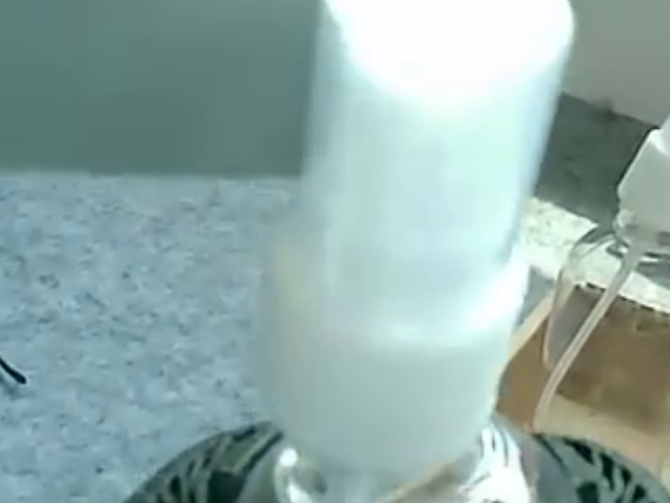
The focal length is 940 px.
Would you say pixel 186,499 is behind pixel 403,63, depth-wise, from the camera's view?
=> yep
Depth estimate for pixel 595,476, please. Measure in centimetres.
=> roughly 10.4 centimeters
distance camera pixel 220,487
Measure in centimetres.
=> roughly 10.9 centimeters
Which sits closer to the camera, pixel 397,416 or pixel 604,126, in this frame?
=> pixel 397,416
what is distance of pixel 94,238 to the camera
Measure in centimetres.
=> roughly 39.6 centimeters
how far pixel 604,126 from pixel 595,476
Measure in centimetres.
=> roughly 41.2 centimeters
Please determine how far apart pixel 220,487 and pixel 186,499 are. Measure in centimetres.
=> roughly 0.4 centimeters
